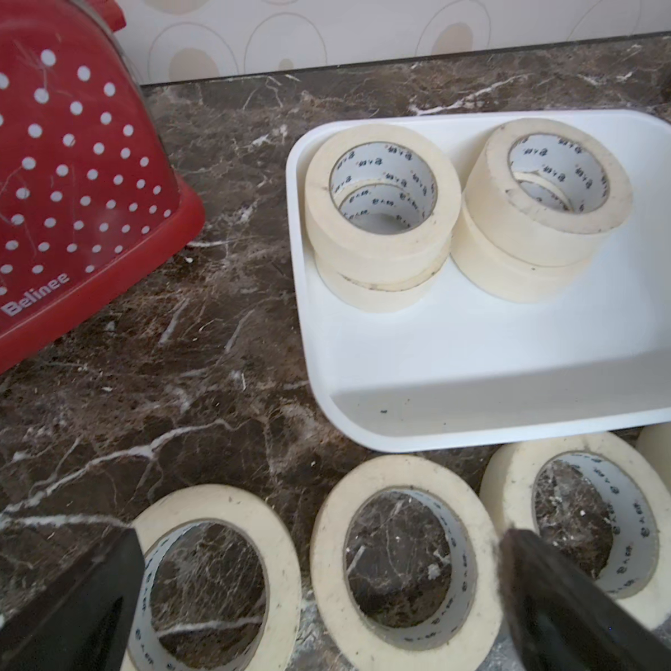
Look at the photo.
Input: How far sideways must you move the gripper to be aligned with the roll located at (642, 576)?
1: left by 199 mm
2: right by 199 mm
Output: 2
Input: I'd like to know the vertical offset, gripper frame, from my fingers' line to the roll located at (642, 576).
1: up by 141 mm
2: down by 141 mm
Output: 2
